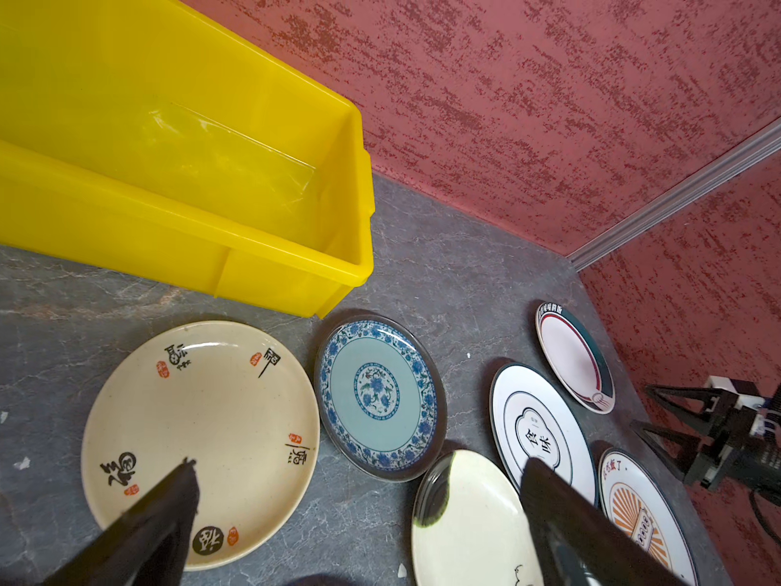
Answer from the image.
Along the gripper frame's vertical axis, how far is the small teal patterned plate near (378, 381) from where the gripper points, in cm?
14.2 cm down

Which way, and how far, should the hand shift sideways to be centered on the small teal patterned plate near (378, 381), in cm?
2.2 cm right

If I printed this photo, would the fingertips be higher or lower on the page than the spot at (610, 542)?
Higher

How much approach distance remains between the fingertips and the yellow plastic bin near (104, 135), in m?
Around 0.277 m

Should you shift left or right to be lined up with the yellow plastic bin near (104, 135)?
Left

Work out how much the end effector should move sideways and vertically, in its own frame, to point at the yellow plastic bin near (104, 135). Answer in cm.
23.4 cm left / 7.1 cm up

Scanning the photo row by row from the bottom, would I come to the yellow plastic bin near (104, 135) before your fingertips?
No

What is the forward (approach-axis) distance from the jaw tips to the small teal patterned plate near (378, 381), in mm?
Around 203 mm

